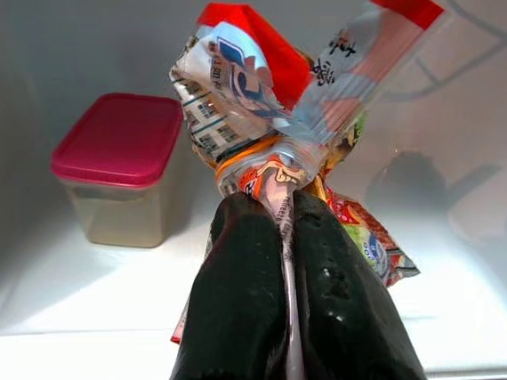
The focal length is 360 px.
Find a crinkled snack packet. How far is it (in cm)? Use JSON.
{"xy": [266, 92], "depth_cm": 8.8}
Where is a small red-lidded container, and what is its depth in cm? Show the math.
Position in the image: (124, 166)
Endpoints: (51, 159), (171, 176)
Size in the image = sqrt((171 - 51)^2 + (176 - 159)^2) = 121 px
Actual size: about 6.4 cm
Depth = focal length * actual size / size in the image = 360 * 6.4 / 121 = 19.0 cm
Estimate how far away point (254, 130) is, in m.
0.093
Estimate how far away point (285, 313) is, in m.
0.060
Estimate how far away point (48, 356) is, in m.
0.179
